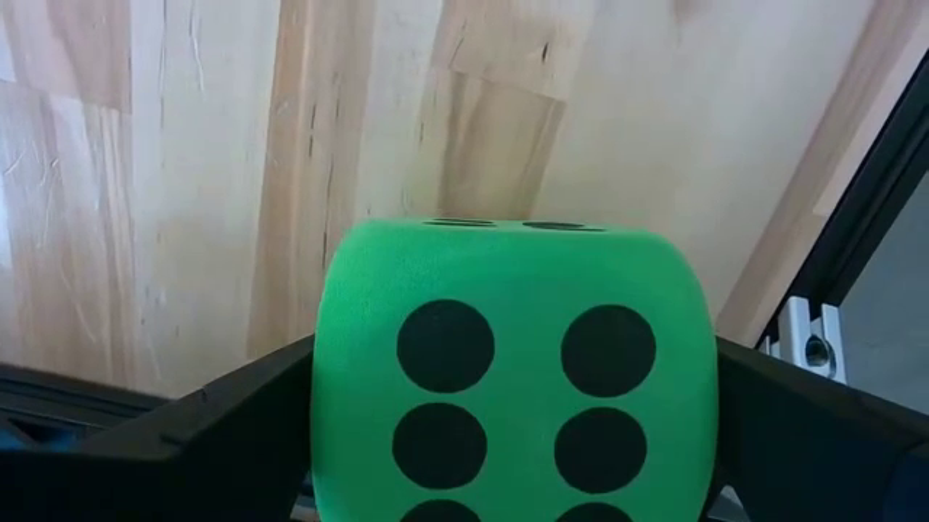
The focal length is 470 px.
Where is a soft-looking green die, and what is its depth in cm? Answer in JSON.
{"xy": [514, 360], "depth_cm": 8.1}
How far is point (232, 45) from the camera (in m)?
0.141
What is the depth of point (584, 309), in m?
0.081
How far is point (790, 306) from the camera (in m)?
0.166
